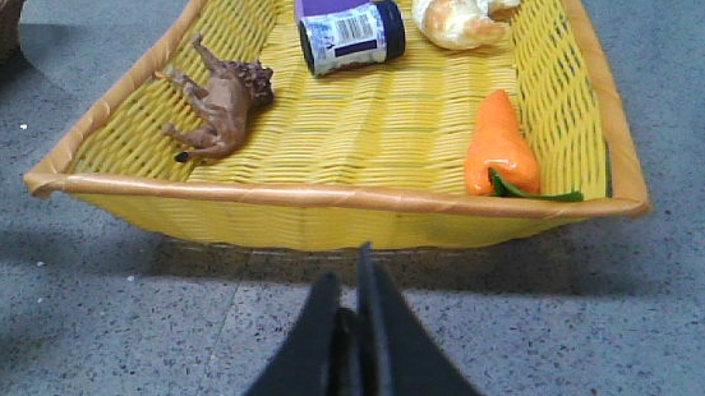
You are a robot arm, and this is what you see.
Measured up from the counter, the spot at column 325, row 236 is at 1.2 inches.
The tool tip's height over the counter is 6.3 inches.
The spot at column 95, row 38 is 0.0 inches above the counter.
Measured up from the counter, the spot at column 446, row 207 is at 2.6 inches.
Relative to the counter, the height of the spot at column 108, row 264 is 0.0 inches.
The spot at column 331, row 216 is 2.1 inches above the counter.
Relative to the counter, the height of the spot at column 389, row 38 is 1.6 inches.
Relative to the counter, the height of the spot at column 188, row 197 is 2.7 inches.
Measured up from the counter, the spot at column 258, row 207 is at 2.5 inches.
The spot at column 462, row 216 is 2.4 inches above the counter.
